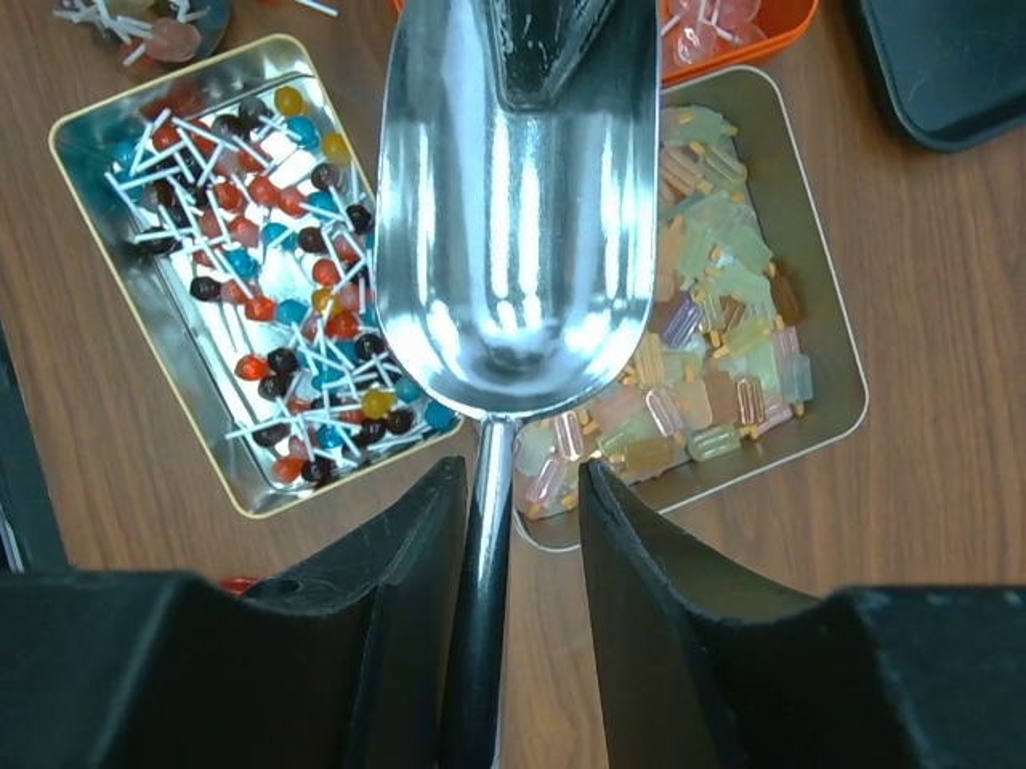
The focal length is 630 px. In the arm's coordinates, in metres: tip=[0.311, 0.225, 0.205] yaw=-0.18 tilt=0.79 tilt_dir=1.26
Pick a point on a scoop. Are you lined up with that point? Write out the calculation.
Scoop: at (515, 257)
Going straight down, the gripper lands at: (477, 395)
Gap right in the picture: about -0.002 m
Gap up in the picture: about 0.049 m
Picture right, in the arm's axes = (cos(yaw), sin(yaw)) = (cos(-0.18), sin(-0.18)) = (0.984, -0.179)
Picture up, in the arm's axes = (-sin(yaw), cos(yaw)) = (0.179, 0.984)
Move = gap right * picture right + gap up * picture up = -0.002 * (0.984, -0.179) + 0.049 * (0.179, 0.984) = (0.007, 0.049) m
Target = tip + move = (0.311, 0.225) + (0.007, 0.049) = (0.318, 0.274) m
Length of the move = sqrt(0.007^2 + 0.049^2) = 0.049 m
Lined up (within 0.02 m)? 0.049 >= 0.02, so no
